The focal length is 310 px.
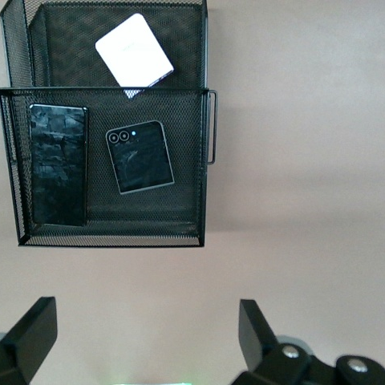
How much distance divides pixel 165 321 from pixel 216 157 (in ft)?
1.103

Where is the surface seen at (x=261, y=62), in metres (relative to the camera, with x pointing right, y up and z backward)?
(0.108, 0.207, -0.500)

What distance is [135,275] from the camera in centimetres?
57.9

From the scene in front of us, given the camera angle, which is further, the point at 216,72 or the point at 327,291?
the point at 327,291

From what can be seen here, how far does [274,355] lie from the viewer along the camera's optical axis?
0.349ft

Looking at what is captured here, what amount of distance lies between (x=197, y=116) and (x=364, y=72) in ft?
1.018

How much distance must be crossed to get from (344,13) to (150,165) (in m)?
0.388

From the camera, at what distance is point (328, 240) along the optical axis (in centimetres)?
58.5

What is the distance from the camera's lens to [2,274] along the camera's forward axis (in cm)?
56.2

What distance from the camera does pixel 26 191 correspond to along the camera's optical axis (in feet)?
1.326

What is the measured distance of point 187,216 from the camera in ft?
1.631

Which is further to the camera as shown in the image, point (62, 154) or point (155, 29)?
point (155, 29)

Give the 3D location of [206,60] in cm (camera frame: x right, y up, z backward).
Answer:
(1.8, 17.9, -41.9)

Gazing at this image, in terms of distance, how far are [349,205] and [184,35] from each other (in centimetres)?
40.5

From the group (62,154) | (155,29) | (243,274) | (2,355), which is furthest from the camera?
(243,274)

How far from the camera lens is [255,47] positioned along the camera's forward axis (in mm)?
494

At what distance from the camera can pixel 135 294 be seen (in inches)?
23.20
